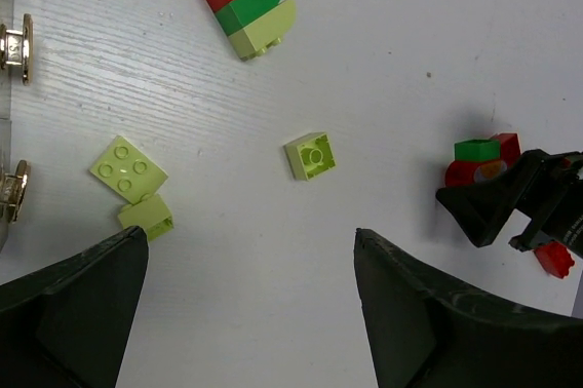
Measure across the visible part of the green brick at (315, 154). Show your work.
Actual size ~ 3.8 cm
Endpoints: (289, 164), (331, 149)
Size in pixels = sqrt((331 - 289)**2 + (164 - 149)**2) = 45 px
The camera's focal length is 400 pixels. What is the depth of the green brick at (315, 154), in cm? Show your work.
Distance from the camera = focal length * actual size / size in pixels = 400 * 3.8 / 45 = 33.8 cm
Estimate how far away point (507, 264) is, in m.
0.509
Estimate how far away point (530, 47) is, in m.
0.471
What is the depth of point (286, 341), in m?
0.378
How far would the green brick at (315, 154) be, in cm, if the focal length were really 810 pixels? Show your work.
Distance from the camera = focal length * actual size / size in pixels = 810 * 3.8 / 45 = 68.4 cm
